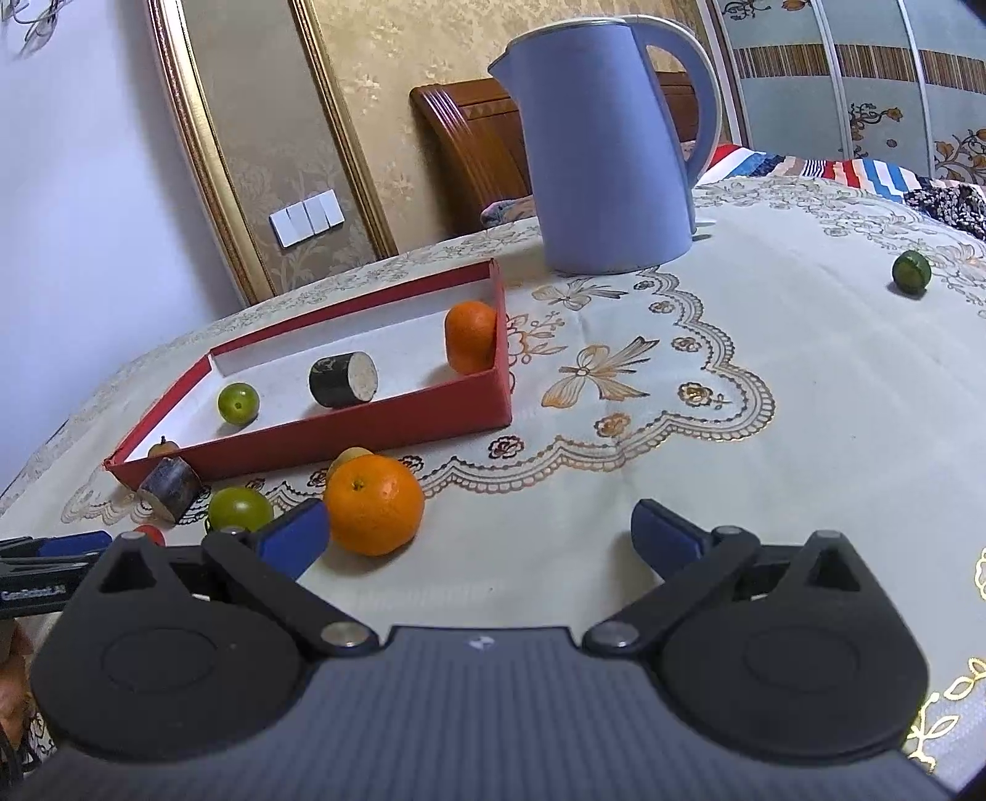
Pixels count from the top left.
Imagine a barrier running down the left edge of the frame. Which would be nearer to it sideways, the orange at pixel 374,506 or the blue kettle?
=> The orange
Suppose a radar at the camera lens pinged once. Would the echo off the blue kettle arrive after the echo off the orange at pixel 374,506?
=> Yes
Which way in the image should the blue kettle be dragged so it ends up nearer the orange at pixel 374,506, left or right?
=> Left
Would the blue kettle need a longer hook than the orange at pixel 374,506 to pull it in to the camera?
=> Yes
